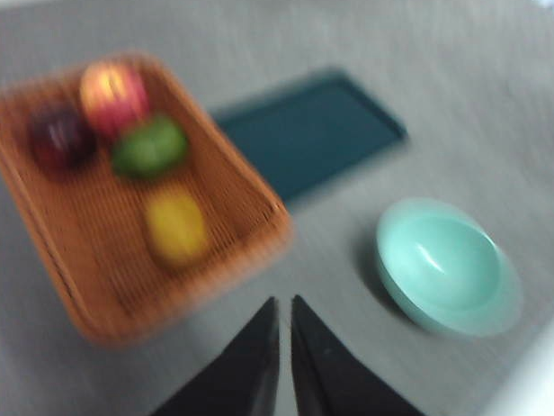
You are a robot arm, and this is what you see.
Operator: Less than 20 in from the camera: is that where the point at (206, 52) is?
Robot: no
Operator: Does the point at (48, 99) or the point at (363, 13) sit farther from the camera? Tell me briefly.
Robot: Probably the point at (363, 13).
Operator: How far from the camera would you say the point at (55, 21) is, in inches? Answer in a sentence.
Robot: It's 24.6 in away.
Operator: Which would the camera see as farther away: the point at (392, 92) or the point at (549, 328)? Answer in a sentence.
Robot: The more distant is the point at (392, 92).
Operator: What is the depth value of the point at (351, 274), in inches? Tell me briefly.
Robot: About 16.7 in.
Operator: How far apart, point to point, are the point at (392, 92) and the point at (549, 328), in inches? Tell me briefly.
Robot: Best guess: 14.9 in.
